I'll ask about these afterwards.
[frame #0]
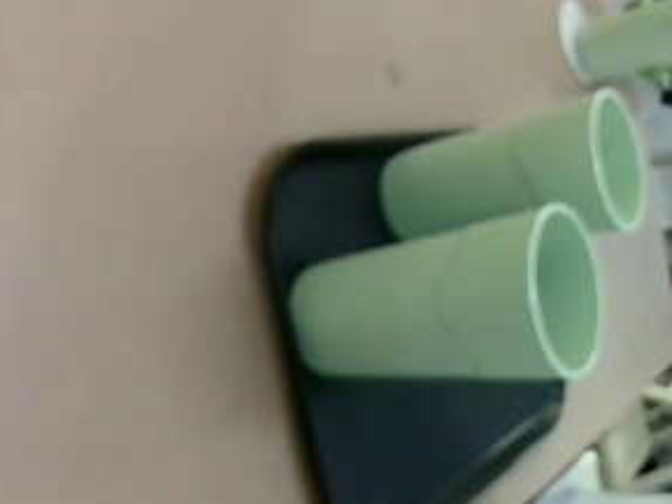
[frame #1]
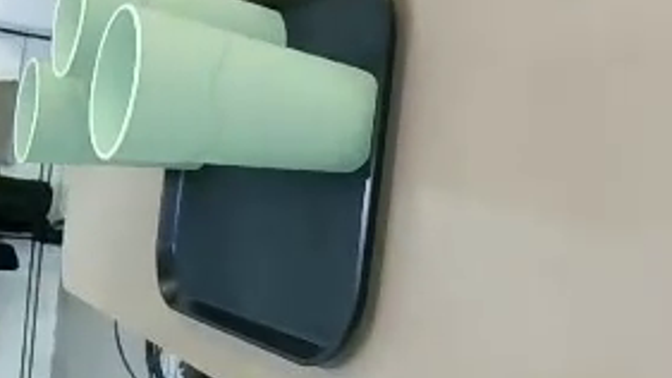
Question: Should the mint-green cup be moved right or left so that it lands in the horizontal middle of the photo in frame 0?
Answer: left

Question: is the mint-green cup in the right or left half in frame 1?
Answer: left

